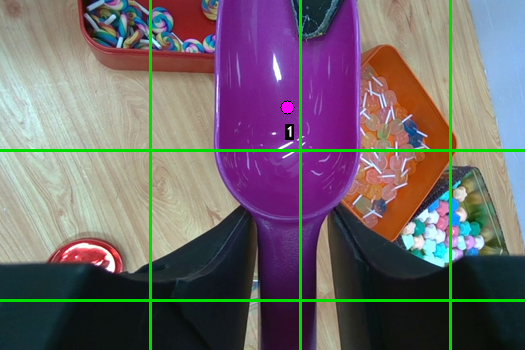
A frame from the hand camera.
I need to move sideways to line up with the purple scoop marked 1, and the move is 0.002 m to the left.
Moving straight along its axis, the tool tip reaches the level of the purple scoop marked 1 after 0.028 m.
